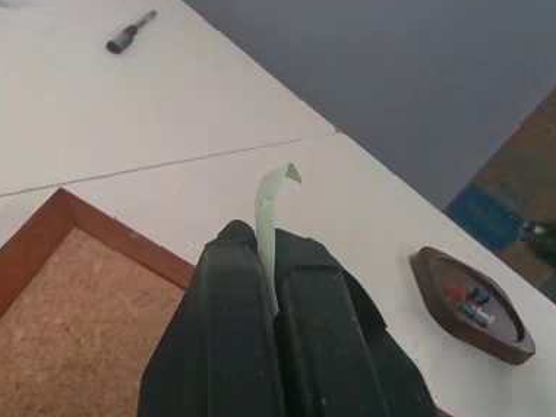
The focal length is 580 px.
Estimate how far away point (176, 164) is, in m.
0.385
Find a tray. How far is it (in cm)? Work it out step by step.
Position in the image: (439, 284)
Endpoints: (412, 267), (534, 349)
Span in pixels = sqrt((534 - 412)**2 + (349 - 267)**2) = 147 px
True span ~ 10.3 cm
Distance = focal length * true span / span in pixels = 580 * 10.3 / 147 = 40.6 cm
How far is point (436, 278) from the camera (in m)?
0.428
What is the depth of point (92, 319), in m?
0.232
